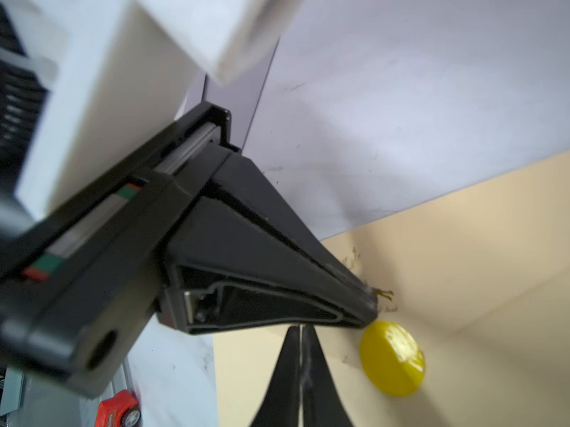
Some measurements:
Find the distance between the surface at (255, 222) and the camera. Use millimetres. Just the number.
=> 82
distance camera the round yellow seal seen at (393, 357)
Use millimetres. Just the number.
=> 93
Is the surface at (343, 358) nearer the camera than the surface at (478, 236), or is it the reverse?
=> surface at (478, 236)
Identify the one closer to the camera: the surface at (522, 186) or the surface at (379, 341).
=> surface at (522, 186)
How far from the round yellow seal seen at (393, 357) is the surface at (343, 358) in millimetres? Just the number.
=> 23
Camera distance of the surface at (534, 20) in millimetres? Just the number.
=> 79
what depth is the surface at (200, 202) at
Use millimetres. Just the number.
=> 74
